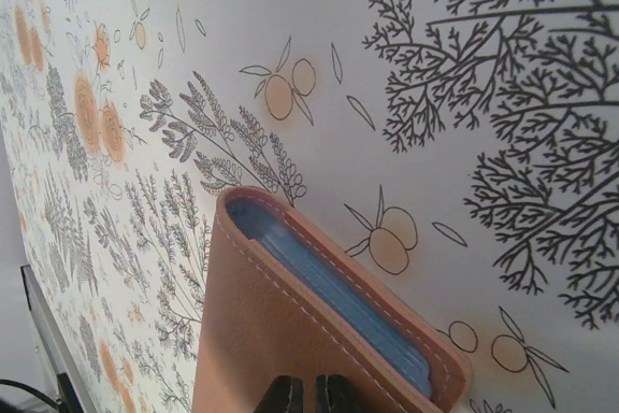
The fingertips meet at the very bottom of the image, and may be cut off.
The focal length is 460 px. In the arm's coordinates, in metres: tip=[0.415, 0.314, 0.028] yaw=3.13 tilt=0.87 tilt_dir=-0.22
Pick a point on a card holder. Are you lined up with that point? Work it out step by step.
Card holder: at (306, 319)
Where the gripper would land if it went straight down: (378, 367)
Error right in the picture ≈ -0.005 m
Error up in the picture ≈ 0.016 m
Picture right, in the arm's axes = (cos(yaw), sin(yaw)) = (cos(3.13), sin(3.13)) = (-1.000, 0.012)
Picture up, in the arm's axes = (-sin(yaw), cos(yaw)) = (-0.012, -1.000)
Move = error right · picture right + error up · picture up = -0.005 · (-1.000, 0.012) + 0.016 · (-0.012, -1.000) = (0.005, -0.016) m
New position = tip + move = (0.415, 0.314) + (0.005, -0.016) = (0.420, 0.298) m
Distance to move = √(0.005² + (-0.016)²) = 0.017 m
Lined up (within 0.02 m)? 0.017 < 0.02, so yes
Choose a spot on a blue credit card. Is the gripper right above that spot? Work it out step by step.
Blue credit card: at (256, 221)
Where the gripper would land if it went straight down: (378, 367)
Error right in the picture ≈ -0.033 m
Error up in the picture ≈ 0.031 m
Picture right, in the arm's axes = (cos(yaw), sin(yaw)) = (cos(3.13), sin(3.13)) = (-1.000, 0.012)
Picture up, in the arm's axes = (-sin(yaw), cos(yaw)) = (-0.012, -1.000)
Move = error right · picture right + error up · picture up = -0.033 · (-1.000, 0.012) + 0.031 · (-0.012, -1.000) = (0.033, -0.031) m
New position = tip + move = (0.415, 0.314) + (0.033, -0.031) = (0.448, 0.283) m
Distance to move = √(0.033² + (-0.031)²) = 0.045 m
Lined up (within 0.02 m)? 0.045 ≥ 0.02, so no
